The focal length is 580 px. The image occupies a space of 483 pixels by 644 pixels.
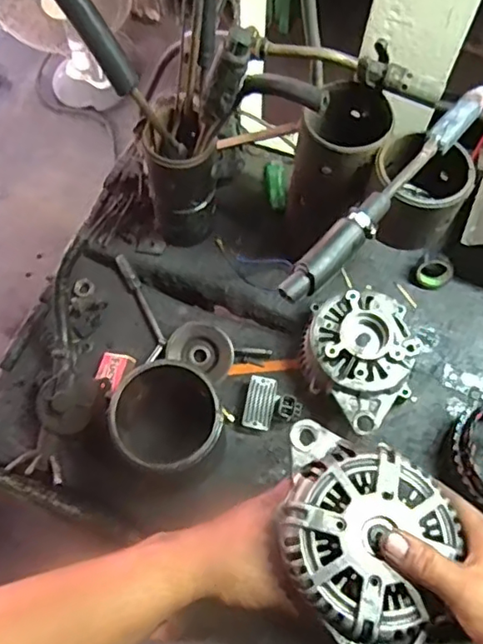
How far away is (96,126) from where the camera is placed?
196.6cm

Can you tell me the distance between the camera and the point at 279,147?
797 mm

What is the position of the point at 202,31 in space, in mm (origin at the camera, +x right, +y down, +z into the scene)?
(-37, -276, 534)

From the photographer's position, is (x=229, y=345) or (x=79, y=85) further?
(x=79, y=85)

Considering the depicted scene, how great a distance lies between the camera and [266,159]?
80.2 cm

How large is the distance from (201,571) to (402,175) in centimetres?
37.4

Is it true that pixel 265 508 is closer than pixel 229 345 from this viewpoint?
Yes

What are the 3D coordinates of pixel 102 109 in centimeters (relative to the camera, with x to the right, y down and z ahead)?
(-48.3, -74.1, 196.2)

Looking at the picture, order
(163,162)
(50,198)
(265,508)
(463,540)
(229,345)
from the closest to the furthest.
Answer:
(463,540)
(265,508)
(163,162)
(229,345)
(50,198)

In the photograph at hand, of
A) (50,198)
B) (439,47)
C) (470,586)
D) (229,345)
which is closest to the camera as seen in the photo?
(470,586)

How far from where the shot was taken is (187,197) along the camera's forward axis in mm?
658

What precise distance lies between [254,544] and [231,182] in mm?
497

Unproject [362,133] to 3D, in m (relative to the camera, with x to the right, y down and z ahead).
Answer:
(0.125, -0.195, 0.596)

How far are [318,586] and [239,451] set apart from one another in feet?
0.85

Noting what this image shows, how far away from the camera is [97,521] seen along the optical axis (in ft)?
2.19

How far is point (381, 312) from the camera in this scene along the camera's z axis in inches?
25.40

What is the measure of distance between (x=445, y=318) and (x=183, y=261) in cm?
33.5

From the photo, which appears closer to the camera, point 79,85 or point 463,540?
point 463,540

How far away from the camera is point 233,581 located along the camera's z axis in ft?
1.49

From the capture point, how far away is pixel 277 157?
2.629 ft

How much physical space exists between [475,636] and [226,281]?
0.47 meters

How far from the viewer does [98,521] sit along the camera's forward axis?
2.188 ft

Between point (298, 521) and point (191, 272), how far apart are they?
1.296ft
